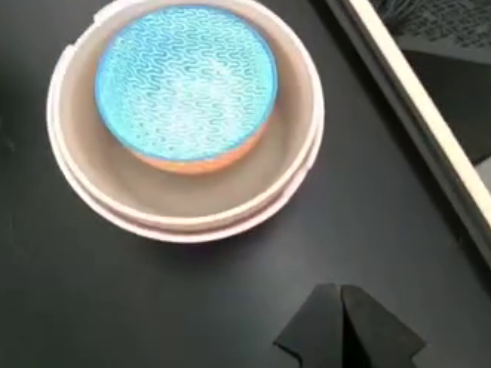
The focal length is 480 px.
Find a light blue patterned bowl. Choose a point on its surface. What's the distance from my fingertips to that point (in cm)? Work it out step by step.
Where the fingertips would meet: at (327, 306), depth ≈ 10.9 cm
Light blue patterned bowl: at (184, 80), depth ≈ 32.3 cm
Ahead = object depth − fingertip depth = 32.3 − 10.9 = 21.4 cm
Right of the fingertips ≈ -7.5 cm
Down from the fingertips ≈ -11.5 cm
Distance = √(ahead² + right² + down²) = √(21.4² + (-7.5)² + (-11.5)²) = 25.4 cm
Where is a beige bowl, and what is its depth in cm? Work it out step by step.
Location: (165, 201)
Opposite edges: (101, 205), (270, 12)
Apparent size = √((270 − 101)² + (205 − 12)²) = 257 px
Physical size ≈ 17.4 cm
Distance from the camera = focal length × physical size ÷ apparent size = 480 × 17.4 ÷ 257 = 32.5 cm
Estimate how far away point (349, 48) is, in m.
0.460
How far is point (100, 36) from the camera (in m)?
0.325
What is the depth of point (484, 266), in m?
0.425
